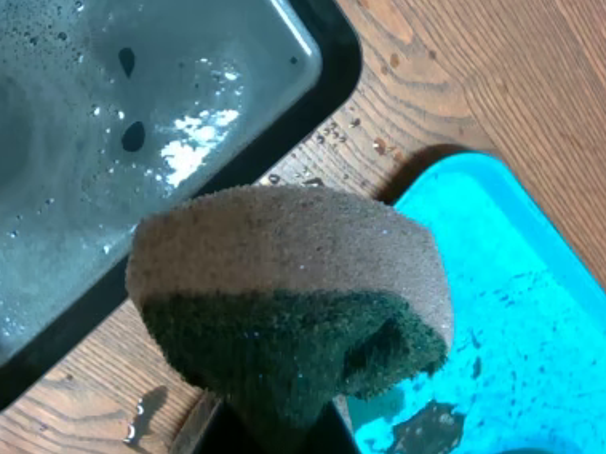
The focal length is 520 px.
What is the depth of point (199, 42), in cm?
26.2
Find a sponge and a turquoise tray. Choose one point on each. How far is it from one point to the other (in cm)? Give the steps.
Sponge: pixel (288, 288), depth ≈ 6.7 cm
Turquoise tray: pixel (550, 390), depth ≈ 41.9 cm
Gap in the image plane ≈ 25.9 cm
Depth gap = 41.9 − 6.7 = 35.2 cm
Distance = √(gap in the image plane² + depth gap²) = √(25.9² + 35.2²) = 43.7 cm
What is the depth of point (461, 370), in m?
0.381
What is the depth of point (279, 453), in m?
0.067
